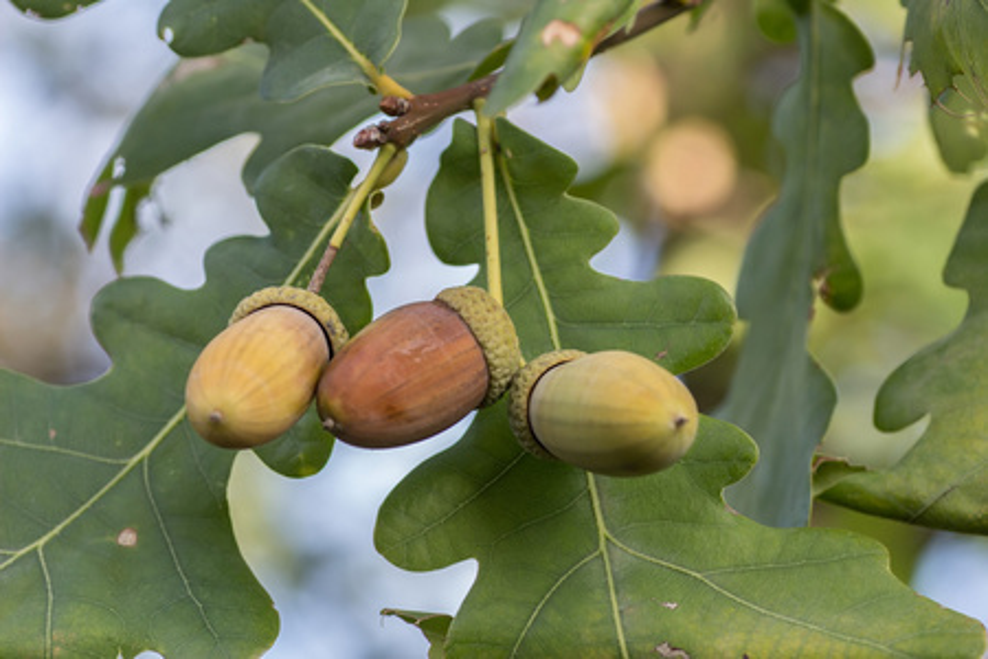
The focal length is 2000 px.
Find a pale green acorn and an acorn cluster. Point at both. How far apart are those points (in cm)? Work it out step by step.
Pale green acorn: pixel (602, 411), depth ≈ 26.1 cm
Acorn cluster: pixel (431, 383), depth ≈ 27.7 cm
Offset in the image plane ≈ 2.3 cm
Depth offset = 27.7 - 26.1 = 1.6 cm
Straight-line distance = √(offset in the image plane² + depth offset²) = √(2.3² + 1.6²) = 2.8 cm
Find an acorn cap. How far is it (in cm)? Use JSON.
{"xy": [299, 304], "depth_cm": 29.2}
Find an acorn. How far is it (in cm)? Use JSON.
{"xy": [420, 370], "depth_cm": 27.6}
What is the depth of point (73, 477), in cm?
32.6
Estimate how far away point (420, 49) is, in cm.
41.5
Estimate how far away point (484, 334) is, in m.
0.29
